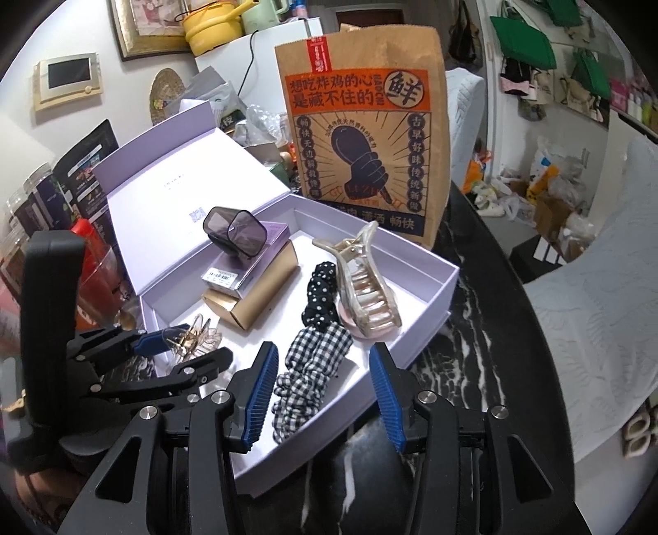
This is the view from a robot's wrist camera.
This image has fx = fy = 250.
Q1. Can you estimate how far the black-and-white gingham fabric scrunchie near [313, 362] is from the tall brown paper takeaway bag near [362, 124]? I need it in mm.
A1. 205

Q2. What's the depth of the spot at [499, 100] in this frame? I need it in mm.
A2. 1058

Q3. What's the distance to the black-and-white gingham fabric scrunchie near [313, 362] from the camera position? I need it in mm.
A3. 167

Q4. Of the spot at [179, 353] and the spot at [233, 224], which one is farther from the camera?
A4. spot at [233, 224]

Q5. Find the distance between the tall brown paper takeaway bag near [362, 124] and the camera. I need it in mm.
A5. 197

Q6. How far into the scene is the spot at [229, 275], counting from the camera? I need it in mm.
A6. 214

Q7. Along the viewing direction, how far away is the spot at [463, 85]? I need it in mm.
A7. 299

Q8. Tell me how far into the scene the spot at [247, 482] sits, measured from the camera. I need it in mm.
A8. 109

